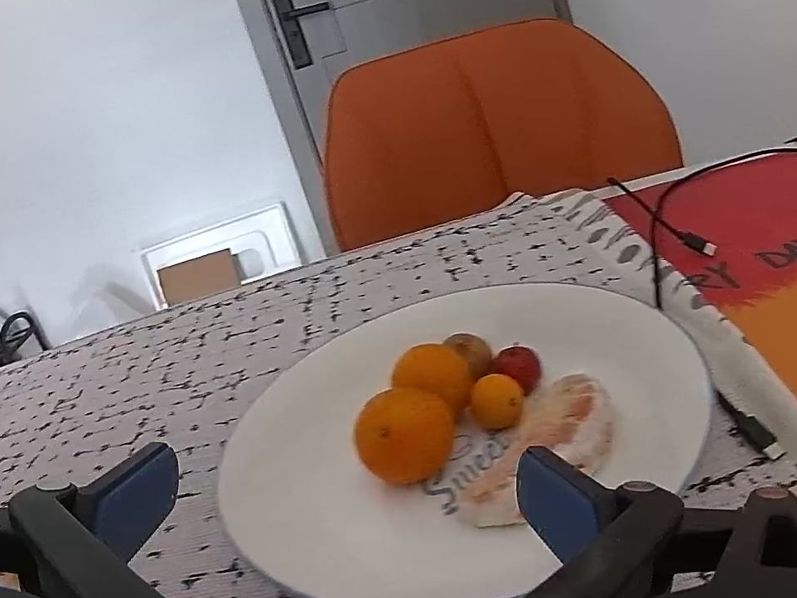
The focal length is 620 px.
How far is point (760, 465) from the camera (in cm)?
19.6
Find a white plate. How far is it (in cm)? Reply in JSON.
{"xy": [615, 328], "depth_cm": 26.7}
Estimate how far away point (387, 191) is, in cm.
74.1
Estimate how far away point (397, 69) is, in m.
0.79
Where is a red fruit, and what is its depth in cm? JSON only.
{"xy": [519, 366], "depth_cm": 28.0}
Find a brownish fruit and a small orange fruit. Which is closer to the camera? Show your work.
Brownish fruit: at (470, 348), depth: about 29.4 cm
Small orange fruit: at (496, 399), depth: about 26.2 cm
Compare the depths: 26.2 < 29.4
Closer: small orange fruit
